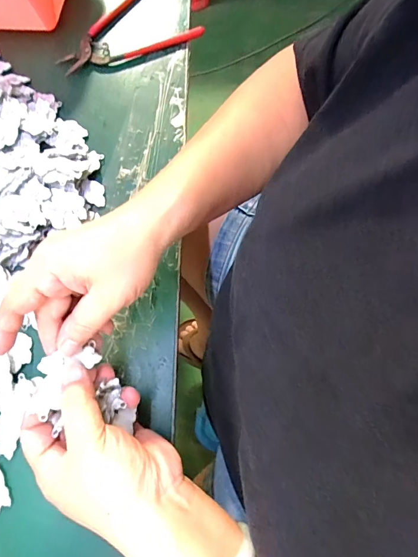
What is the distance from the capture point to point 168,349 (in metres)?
0.311

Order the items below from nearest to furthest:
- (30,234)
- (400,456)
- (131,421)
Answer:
(400,456), (131,421), (30,234)

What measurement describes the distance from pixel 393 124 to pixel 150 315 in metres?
0.226

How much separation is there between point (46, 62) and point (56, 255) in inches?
12.16

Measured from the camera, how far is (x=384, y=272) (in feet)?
0.530

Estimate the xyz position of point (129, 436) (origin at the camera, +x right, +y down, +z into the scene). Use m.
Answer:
(-0.050, 0.097, 0.228)

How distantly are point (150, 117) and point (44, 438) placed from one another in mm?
311

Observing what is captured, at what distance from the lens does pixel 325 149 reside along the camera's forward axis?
212 mm

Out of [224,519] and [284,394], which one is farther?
[224,519]

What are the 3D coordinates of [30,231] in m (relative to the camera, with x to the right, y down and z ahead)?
(-0.162, -0.043, 0.313)

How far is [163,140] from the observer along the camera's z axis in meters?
0.364

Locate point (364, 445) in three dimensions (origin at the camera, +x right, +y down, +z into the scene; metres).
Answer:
(0.061, 0.066, 0.155)

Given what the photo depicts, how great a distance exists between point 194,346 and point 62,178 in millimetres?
503

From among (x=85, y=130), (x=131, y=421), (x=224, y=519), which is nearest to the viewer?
(x=224, y=519)

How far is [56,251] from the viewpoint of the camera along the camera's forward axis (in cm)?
21.0

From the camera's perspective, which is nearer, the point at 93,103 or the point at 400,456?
the point at 400,456

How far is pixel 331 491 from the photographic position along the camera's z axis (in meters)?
0.158

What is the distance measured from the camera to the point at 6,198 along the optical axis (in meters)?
0.325

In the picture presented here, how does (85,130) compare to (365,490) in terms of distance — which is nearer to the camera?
(365,490)

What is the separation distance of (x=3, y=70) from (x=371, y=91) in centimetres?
39.4

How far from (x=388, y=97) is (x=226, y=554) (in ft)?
0.862

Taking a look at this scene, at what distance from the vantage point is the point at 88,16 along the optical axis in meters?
0.395

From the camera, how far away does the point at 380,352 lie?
6.22 inches
